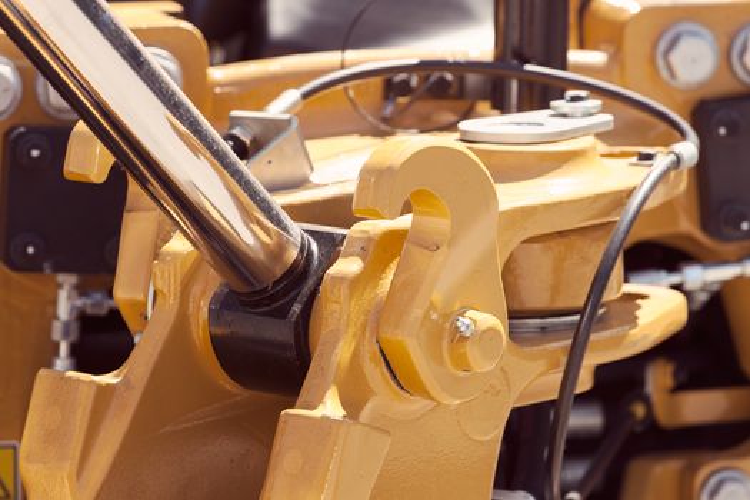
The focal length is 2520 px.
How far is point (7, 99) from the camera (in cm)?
265.4
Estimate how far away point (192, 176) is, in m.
2.06
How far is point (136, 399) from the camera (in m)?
2.20
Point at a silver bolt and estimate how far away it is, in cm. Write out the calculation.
Position in the image: (686, 56)
Endpoints: (680, 87), (693, 23)
Apparent size = sqrt((693 - 680)^2 + (87 - 23)^2) = 65 px
Actual size ≈ 7.3 cm
Depth = focal length * actual size / apparent size = 2520 * 7.3 / 65 = 283.0 cm
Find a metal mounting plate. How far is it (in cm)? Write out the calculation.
Position in the image: (532, 127)
Endpoints: (459, 132), (613, 123)
Apparent size = sqrt((613 - 459)^2 + (132 - 123)^2) = 154 px
Actual size ≈ 14.9 cm
Depth = focal length * actual size / apparent size = 2520 * 14.9 / 154 = 243.8 cm
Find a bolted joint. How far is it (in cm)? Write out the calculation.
Position in the image: (476, 342)
Endpoints: (473, 372), (479, 312)
Apparent size = sqrt((479 - 473)^2 + (372 - 312)^2) = 60 px
Actual size ≈ 5.1 cm
Depth = focal length * actual size / apparent size = 2520 * 5.1 / 60 = 214.2 cm
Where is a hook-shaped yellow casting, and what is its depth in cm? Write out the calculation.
Position in the image: (437, 266)
Endpoints: (423, 140), (455, 400)
Apparent size = sqrt((455 - 423)^2 + (400 - 140)^2) = 262 px
Actual size ≈ 22.0 cm
Depth = focal length * actual size / apparent size = 2520 * 22.0 / 262 = 211.6 cm
